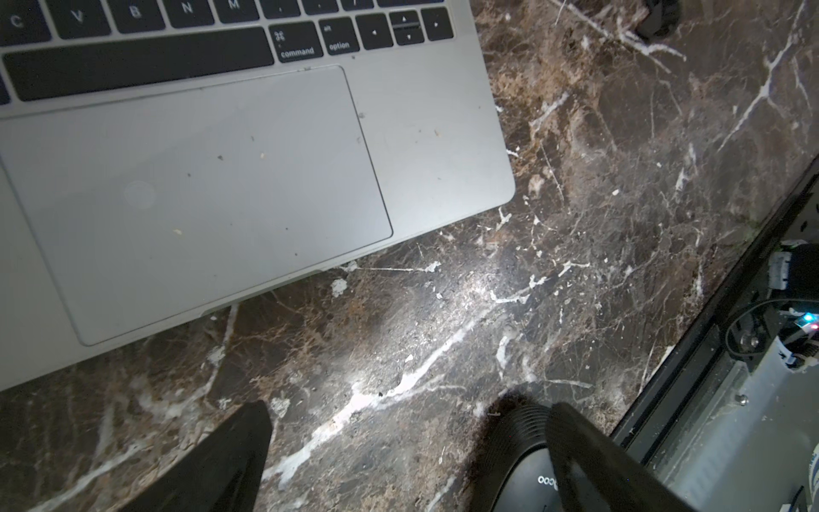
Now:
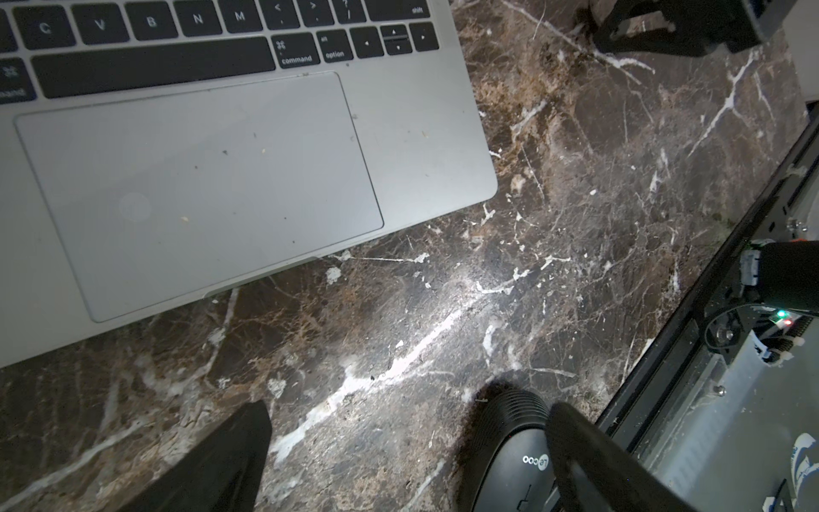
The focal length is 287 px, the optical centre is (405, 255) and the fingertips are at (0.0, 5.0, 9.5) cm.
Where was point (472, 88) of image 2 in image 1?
[489, 81]
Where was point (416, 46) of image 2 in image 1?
[428, 35]
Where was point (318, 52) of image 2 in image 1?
[321, 43]
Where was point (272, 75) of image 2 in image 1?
[270, 70]
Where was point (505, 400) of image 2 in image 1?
[520, 416]
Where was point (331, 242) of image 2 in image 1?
[336, 254]
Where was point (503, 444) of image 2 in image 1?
[518, 463]
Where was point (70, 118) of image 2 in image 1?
[47, 122]
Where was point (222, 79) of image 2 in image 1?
[215, 75]
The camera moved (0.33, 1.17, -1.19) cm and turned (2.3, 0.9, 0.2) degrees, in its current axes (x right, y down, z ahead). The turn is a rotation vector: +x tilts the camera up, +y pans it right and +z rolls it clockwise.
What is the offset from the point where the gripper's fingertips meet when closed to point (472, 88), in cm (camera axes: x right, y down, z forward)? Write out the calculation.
Same point in image 1: (489, 81)
Lens distortion: small
Corrected for the turn = (489, 81) rotated by (-2.3, -0.9, -0.2) degrees = (482, 97)
Parallax in x = 482 − 472 = 10 px
Pixels from centre = 482 − 405 = 77 px
Depth = (focal length × move right − pixels from centre × move ahead) ÷ parallax = (287 × 0.33 − 77 × (-1.19)) ÷ 10 = (94.71 − (-91.63)) ÷ 10 = 186.34 ÷ 10 = 18.6 cm
Right of the camera ≈ 4.3 cm
Down from the camera ≈ -10.1 cm
Offset = (right, down, depth) − fingertips = (4.3, -10.1, 18.6) − (0.0, 5.0, 9.5) = (4.3, -15.1, 9.1) cm
Between the fingers? no
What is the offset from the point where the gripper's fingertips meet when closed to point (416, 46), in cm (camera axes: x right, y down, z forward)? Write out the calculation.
Same point in image 1: (428, 35)
Lens distortion: small
Corrected for the turn = (428, 35) rotated by (-2.3, -0.9, -0.2) degrees = (422, 53)
Parallax in y = 53 − 46 = 7 px, too small to triangulate
Depth ≈ 17.5 cm
Right of the camera ≈ 0.6 cm
Down from the camera ≈ -12.0 cm
Offset = (right, down, depth) − fingertips = (0.6, -12.0, 17.5) − (0.0, 5.0, 9.5) = (0.6, -17.0, 8.0) cm
Between the fingers? no
